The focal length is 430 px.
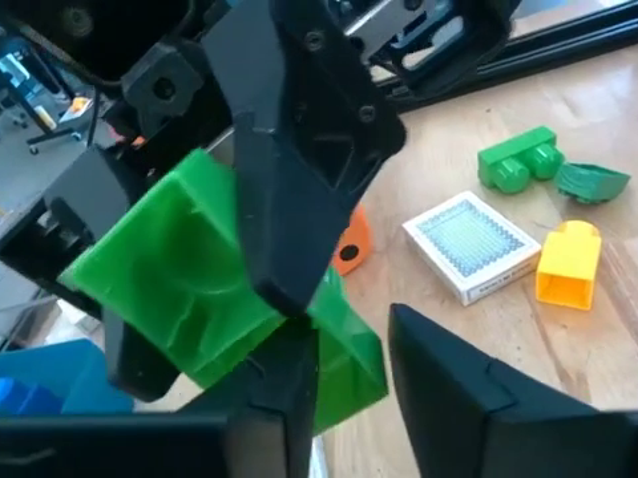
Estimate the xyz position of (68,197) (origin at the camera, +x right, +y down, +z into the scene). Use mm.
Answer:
(-74, -12, 124)

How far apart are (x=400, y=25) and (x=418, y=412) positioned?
104 mm

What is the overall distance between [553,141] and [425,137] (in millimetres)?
148

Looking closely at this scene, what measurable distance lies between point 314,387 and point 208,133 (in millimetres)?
90

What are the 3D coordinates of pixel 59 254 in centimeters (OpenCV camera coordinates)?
(-10.1, 0.6, 16.4)

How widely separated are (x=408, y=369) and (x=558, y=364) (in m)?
0.215

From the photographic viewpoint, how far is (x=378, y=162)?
0.128 meters

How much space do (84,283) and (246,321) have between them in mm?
31

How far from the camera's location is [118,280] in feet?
0.267

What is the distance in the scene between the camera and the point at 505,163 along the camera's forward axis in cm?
36.9

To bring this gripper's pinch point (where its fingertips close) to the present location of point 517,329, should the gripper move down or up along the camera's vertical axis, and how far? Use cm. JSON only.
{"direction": "down", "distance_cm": 4.0}

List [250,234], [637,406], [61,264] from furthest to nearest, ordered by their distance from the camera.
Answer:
[637,406]
[61,264]
[250,234]

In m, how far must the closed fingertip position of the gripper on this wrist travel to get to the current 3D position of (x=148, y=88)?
0.094

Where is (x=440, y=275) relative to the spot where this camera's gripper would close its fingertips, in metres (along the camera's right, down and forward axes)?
(0.084, 0.008, 0.219)

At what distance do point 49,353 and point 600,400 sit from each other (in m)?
0.381

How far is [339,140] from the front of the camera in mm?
122

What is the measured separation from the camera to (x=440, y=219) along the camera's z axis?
35.7 centimetres

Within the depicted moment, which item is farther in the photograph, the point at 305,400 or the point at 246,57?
the point at 246,57

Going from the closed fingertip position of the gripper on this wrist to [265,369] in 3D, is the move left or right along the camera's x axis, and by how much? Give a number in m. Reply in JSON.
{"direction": "left", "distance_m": 0.017}

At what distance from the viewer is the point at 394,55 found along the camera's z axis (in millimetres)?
139

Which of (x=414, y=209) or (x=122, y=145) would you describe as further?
(x=414, y=209)

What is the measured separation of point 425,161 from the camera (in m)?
0.457

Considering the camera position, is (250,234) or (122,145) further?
(122,145)

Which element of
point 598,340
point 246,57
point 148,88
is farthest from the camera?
point 598,340

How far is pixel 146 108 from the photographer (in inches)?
5.39

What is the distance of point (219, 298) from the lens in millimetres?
87

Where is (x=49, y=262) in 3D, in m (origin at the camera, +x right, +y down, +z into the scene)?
(-0.102, 0.009, 0.160)
